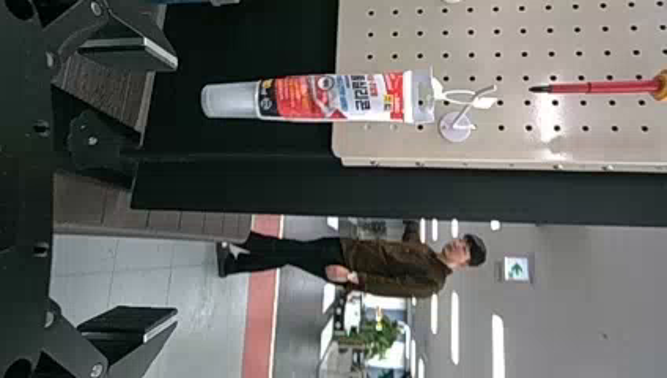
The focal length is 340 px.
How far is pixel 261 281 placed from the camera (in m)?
3.07

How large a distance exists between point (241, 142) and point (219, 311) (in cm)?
225.0

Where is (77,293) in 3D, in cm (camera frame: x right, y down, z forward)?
(-95.1, 38.7, 123.3)

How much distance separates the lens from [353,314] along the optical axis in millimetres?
5677

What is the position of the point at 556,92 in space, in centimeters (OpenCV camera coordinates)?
(18.4, -8.1, 28.7)

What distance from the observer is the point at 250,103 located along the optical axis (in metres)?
0.29

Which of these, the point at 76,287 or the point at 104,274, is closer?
the point at 76,287

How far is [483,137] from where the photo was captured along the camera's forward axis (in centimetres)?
37.1

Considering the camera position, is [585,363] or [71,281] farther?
[585,363]

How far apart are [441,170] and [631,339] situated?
268.6cm

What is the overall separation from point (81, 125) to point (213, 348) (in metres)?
2.31

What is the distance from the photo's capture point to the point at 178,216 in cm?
56.2

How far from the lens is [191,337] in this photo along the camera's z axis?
2.01 meters

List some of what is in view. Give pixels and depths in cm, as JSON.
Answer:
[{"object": "tube", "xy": [315, 98], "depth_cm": 29.4}]

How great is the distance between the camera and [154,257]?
1656 mm

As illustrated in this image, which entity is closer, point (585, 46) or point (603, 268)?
point (585, 46)

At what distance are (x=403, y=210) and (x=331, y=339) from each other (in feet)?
18.51

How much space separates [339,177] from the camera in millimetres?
412
